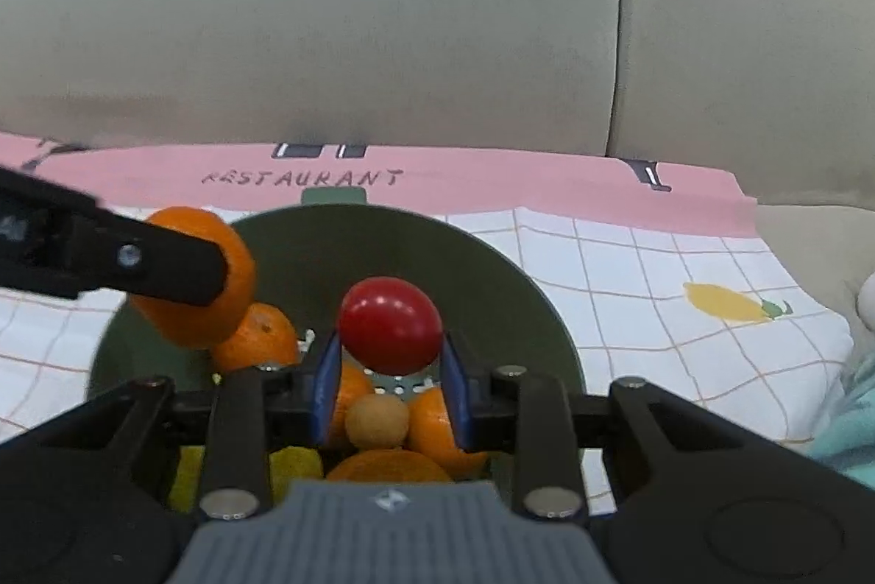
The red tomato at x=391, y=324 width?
2.7 centimetres
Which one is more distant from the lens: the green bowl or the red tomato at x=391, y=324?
The green bowl
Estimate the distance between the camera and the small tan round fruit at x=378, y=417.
22.0 centimetres
